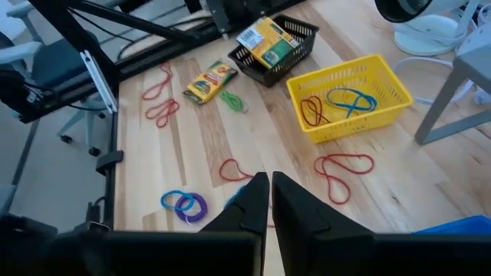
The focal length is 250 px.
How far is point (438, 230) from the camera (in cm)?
24.7
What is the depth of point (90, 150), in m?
1.771
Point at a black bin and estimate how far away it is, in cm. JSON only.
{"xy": [302, 31], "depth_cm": 50.9}
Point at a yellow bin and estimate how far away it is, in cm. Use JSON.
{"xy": [365, 75], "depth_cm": 42.1}
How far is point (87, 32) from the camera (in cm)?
55.9
